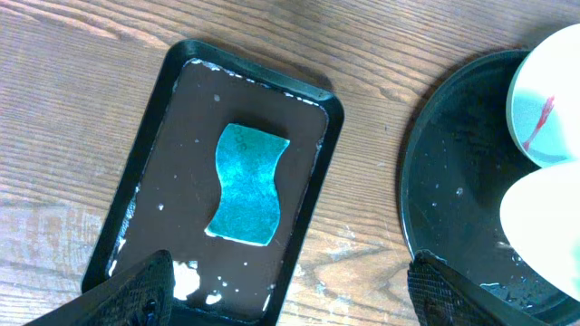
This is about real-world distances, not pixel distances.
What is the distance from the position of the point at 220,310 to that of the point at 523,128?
1.450 ft

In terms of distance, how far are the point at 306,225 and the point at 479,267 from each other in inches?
9.44

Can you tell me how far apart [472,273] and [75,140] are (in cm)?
48.8

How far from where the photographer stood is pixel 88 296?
0.06 metres

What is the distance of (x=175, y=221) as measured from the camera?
0.32 metres

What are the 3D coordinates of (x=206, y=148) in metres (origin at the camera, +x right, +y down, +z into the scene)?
(-0.094, -0.017, 0.323)

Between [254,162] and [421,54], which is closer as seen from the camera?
[254,162]

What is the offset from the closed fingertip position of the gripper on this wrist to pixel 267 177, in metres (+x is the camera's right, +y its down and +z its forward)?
(-0.025, -0.019, 0.217)

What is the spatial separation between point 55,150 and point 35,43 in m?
0.11

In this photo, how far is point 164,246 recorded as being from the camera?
31.4 centimetres

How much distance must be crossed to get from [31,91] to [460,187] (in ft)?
1.63

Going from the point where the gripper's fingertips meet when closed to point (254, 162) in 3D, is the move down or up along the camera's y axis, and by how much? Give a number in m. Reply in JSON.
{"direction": "up", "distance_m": 0.035}

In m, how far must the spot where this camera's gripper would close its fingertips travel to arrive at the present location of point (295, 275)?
0.26

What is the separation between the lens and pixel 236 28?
0.33 metres

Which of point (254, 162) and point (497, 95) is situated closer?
point (254, 162)

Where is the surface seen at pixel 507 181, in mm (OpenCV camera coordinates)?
(282, 23, 383)

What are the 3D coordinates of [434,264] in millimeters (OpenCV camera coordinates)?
(40, 28, 82)

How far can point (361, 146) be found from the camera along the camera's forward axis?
1.170 ft

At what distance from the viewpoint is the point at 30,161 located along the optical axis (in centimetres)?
29.6

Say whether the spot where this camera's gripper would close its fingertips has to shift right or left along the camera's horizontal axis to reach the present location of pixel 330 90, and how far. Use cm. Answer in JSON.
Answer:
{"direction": "right", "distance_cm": 4.6}

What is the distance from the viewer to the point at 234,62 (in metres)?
0.32

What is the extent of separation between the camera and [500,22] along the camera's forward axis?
1.290 feet

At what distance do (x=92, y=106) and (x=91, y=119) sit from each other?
0.047ft

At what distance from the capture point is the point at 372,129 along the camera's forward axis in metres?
0.36

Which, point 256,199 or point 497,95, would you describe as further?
point 497,95
